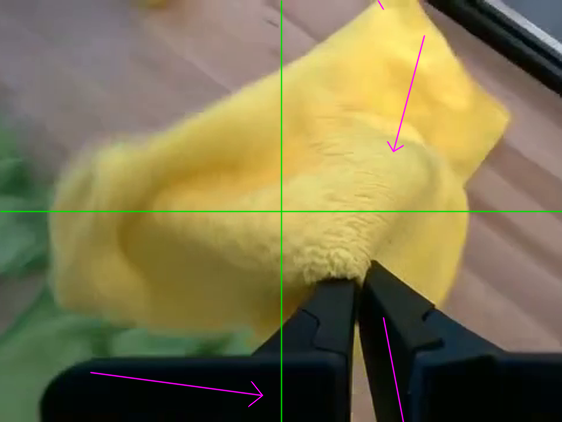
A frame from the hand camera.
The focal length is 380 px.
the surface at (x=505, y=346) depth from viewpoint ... 31 cm.
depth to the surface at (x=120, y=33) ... 39 cm.
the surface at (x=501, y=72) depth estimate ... 34 cm.
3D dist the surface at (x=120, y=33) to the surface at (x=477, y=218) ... 39 cm.
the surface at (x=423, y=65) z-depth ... 32 cm.
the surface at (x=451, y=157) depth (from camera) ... 33 cm.
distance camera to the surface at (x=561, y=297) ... 31 cm.
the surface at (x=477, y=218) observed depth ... 33 cm.
